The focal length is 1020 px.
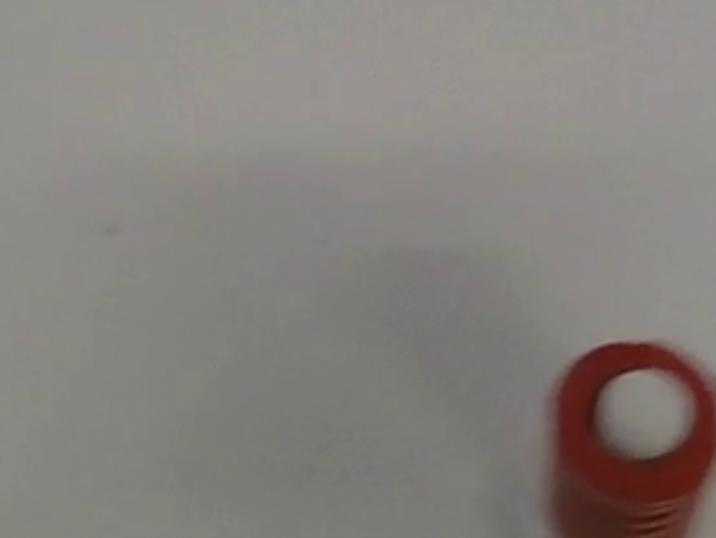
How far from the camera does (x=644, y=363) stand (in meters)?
0.176

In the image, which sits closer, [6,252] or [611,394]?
[611,394]

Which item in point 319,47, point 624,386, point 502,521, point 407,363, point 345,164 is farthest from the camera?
point 319,47

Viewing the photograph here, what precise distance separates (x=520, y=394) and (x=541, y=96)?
3.59 inches

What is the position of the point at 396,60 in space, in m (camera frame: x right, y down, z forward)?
(0.012, -0.063, 0.303)

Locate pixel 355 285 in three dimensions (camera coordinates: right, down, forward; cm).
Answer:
(0.0, 0.4, 26.8)

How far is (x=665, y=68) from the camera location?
288mm

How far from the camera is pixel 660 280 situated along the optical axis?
0.256 meters

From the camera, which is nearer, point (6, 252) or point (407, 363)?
point (407, 363)

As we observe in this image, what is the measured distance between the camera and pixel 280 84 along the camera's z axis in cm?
30.5

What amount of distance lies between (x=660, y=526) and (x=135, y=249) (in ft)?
0.530

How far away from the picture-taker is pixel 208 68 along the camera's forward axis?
1.027 feet

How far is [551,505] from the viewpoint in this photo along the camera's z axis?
0.692 feet

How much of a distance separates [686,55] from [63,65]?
0.193 metres

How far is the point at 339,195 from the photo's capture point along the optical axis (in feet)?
0.926

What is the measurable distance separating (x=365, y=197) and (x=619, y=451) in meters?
0.127

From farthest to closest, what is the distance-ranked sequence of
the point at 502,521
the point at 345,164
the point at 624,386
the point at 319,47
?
the point at 319,47 → the point at 345,164 → the point at 502,521 → the point at 624,386

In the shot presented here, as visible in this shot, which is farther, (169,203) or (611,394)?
(169,203)

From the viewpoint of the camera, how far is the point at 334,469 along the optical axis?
24.4 cm

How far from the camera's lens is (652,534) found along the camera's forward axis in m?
0.185

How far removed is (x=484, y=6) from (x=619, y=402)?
17.3 centimetres

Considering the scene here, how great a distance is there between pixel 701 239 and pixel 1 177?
201 mm

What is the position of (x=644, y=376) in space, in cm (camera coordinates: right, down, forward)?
(4.8, 1.8, 17.0)
